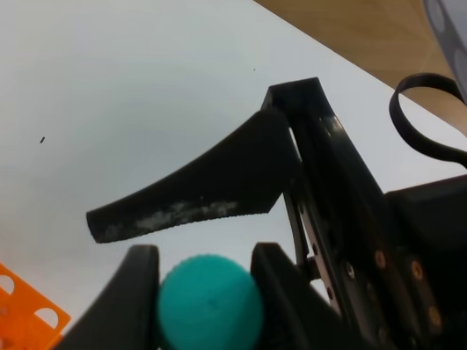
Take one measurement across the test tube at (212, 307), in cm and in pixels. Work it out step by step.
True size: about 1.9 cm
Edges: (157, 307), (262, 307)
Size in the image = 262 - 157 = 105 px
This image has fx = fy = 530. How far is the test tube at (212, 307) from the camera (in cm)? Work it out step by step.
Depth = focal length * true size / size in the image = 530 * 1.9 / 105 = 9.6 cm
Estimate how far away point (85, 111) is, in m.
0.469
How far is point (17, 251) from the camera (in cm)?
38.3
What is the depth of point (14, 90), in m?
0.470
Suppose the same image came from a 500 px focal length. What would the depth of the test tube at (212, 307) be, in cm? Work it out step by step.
Depth = focal length * true size / size in the image = 500 * 1.9 / 105 = 9.0 cm
